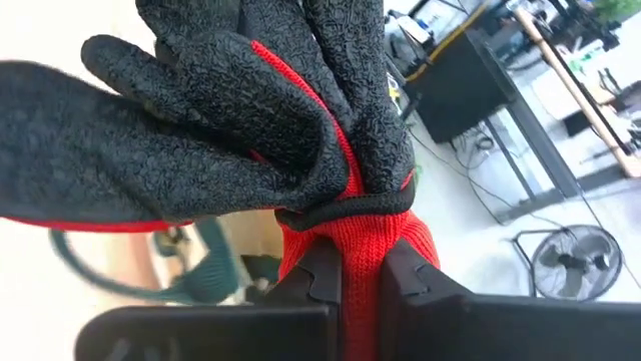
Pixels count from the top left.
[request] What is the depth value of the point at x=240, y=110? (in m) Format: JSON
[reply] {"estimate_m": 0.09}
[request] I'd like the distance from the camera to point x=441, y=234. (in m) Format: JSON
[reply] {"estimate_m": 1.97}
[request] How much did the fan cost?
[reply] The photo can't tell us the fan's price.
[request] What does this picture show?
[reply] A gripper holds red and black work gloves up close, with a cluttered indoor workspace tilted in the background.
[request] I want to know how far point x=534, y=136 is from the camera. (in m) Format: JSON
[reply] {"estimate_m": 2.27}
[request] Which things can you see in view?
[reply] Work gloves, dark gripper jaws, a fan, cables, a desk frame and a blurry teal looped object.
